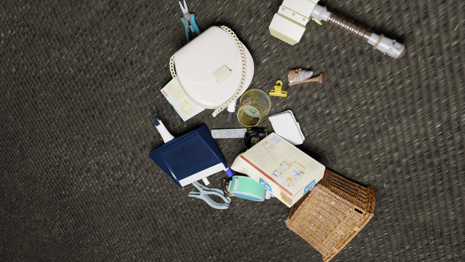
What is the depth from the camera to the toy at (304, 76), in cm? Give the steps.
Opposite edges: (287, 77), (323, 74)
Physical size across the view ≈ 10.2 cm
Size in pixels = √((323 − 287)² + (77 − 74)²) = 36 px
Focal length ≈ 330 px
Depth = focal length × physical size / size in pixels = 330 × 10.2 / 36 = 93.5 cm
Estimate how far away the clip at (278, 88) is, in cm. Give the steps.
Opposite edges: (268, 93), (287, 93)
Physical size across the view ≈ 5.6 cm
Size in pixels = 287 − 268 = 19 px
Depth = focal length × physical size / size in pixels = 330 × 5.6 / 19 = 97.3 cm
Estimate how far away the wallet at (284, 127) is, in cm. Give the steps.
Opposite edges: (280, 112), (295, 145)
Physical size across the view ≈ 11.2 cm
Size in pixels = √((295 − 280)² + (145 − 112)²) = 36 px
Depth = focal length × physical size / size in pixels = 330 × 11.2 / 36 = 102.7 cm
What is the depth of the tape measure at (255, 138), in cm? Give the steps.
Opposite edges: (244, 135), (266, 135)
Physical size across the view ≈ 7.3 cm
Size in pixels = 266 − 244 = 22 px
Depth = focal length × physical size / size in pixels = 330 × 7.3 / 22 = 109.5 cm
